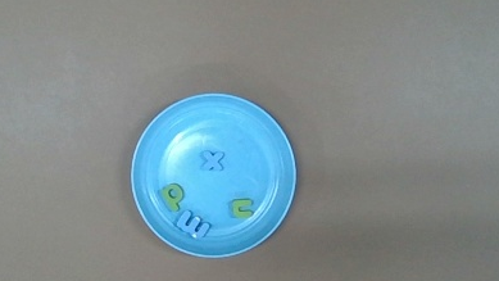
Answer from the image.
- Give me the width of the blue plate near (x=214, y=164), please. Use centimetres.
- Somewhere near 19.9 centimetres.
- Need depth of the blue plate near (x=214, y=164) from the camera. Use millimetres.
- It's roughly 623 millimetres from the lens.
